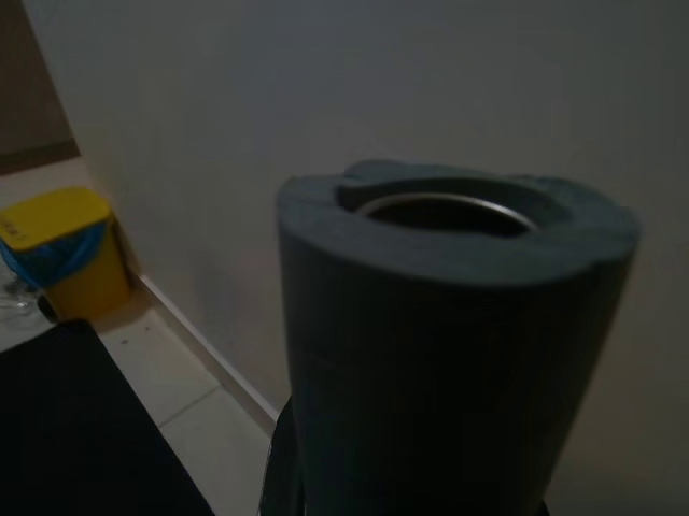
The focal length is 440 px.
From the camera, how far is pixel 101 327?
1060mm

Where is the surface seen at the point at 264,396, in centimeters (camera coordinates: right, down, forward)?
(-14.5, 26.8, 80.2)

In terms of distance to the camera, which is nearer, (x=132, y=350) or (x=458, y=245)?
(x=458, y=245)

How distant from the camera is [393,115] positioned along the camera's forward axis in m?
0.325

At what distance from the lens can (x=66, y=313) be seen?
1.040m

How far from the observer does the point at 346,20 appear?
321mm

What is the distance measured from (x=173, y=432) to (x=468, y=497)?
2.951 ft

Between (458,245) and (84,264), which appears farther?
(84,264)

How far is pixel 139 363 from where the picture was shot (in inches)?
38.48

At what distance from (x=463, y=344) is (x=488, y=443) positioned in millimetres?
27

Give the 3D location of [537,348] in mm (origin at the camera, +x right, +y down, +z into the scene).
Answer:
(42, 21, 93)

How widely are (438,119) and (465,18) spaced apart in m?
0.063

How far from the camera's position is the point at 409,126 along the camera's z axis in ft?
1.046

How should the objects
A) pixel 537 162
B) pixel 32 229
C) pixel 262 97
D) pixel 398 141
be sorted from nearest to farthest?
pixel 537 162
pixel 398 141
pixel 262 97
pixel 32 229

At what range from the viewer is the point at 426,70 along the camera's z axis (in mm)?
290

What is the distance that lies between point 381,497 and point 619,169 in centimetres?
22.7

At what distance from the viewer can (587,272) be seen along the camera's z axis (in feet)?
0.378

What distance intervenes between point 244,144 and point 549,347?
0.444 m

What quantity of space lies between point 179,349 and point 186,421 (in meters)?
0.193

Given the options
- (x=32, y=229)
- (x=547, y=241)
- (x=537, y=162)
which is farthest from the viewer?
(x=32, y=229)

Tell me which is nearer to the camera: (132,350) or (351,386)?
(351,386)

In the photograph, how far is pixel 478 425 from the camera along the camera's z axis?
0.269 feet

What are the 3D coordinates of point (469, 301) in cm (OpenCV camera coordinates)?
(2.2, 0.9, 7.4)
